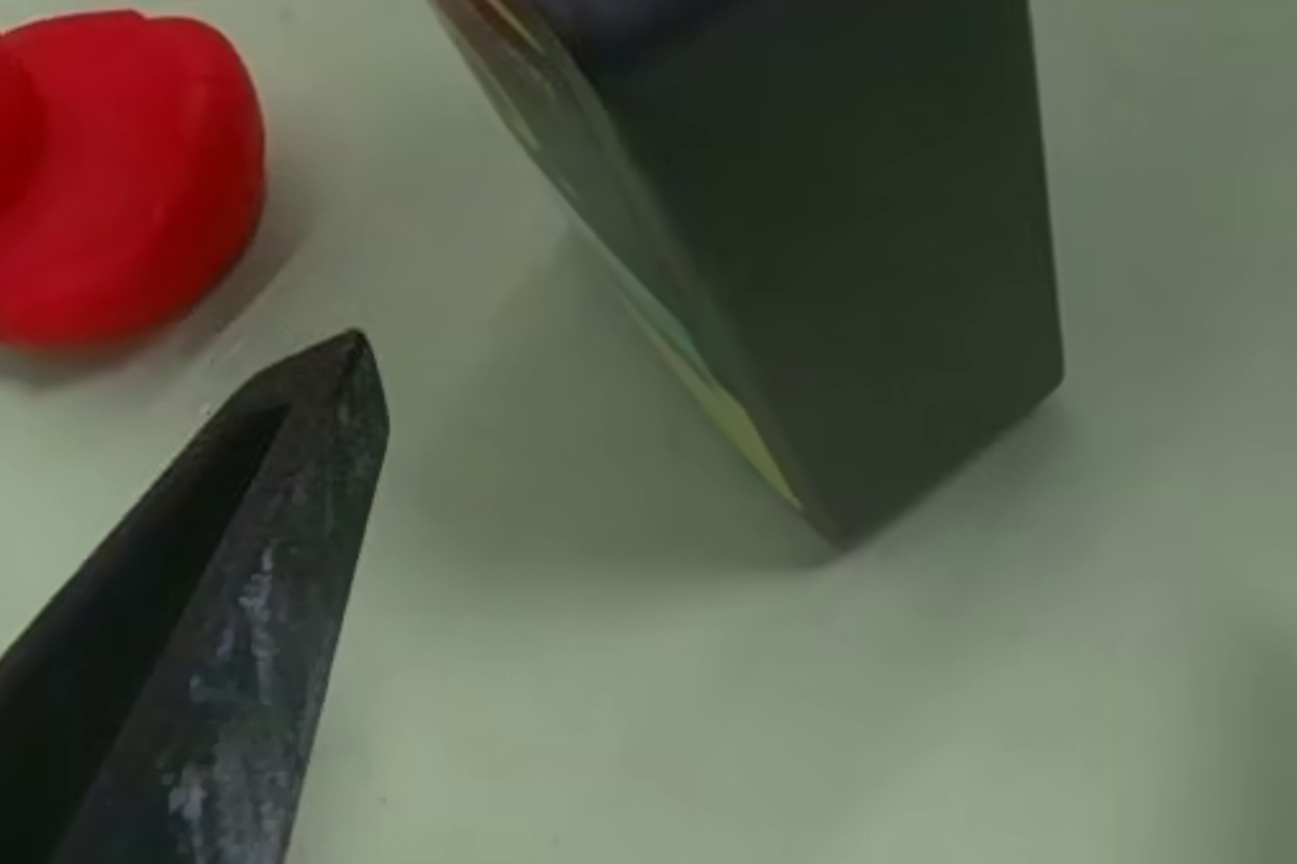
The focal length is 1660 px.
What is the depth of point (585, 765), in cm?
18.3
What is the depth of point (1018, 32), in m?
0.126
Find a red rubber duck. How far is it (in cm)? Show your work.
Position in the image: (39, 149)
Endpoints: (10, 344), (25, 26)
Size in pixels = √((25 - 10)² + (344 - 26)²) = 318 px
Real size ≈ 3.9 cm
Distance from the camera = focal length · real size / size in pixels = 1660 · 3.9 / 318 = 20.4 cm
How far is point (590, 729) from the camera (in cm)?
18.4
